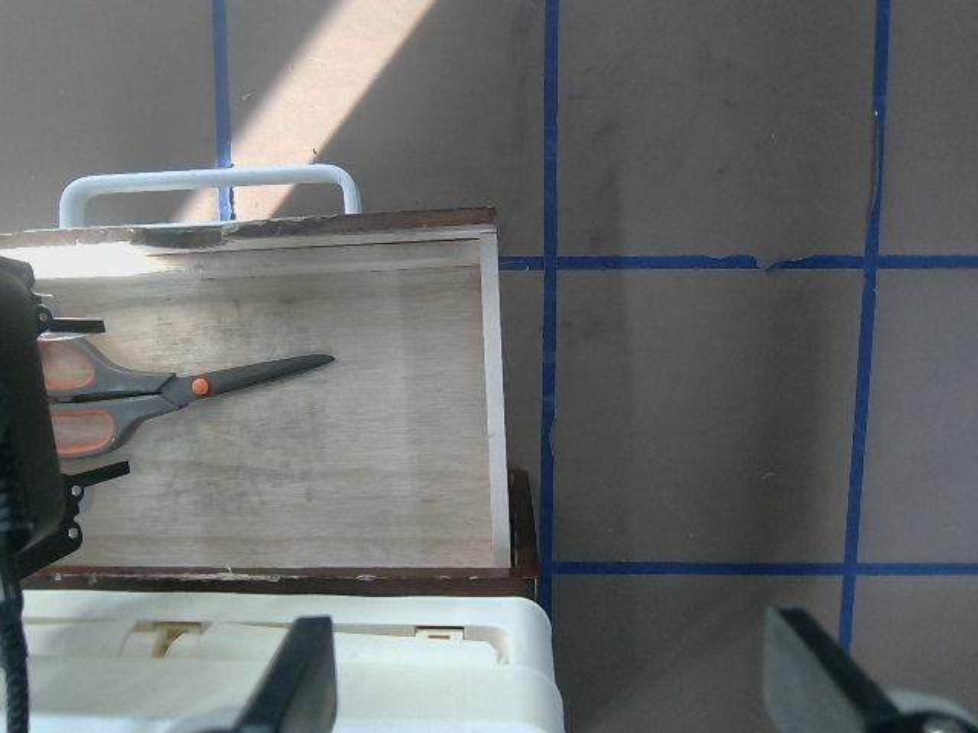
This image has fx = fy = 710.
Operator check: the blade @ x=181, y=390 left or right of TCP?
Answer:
left
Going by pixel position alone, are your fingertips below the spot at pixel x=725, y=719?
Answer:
No.
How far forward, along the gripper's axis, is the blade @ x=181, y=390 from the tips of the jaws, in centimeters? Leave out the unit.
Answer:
26.2
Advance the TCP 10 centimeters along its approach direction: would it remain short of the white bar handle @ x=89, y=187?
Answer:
Yes.
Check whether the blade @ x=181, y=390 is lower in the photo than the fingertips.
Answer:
No.
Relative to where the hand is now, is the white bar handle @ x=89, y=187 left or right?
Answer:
left
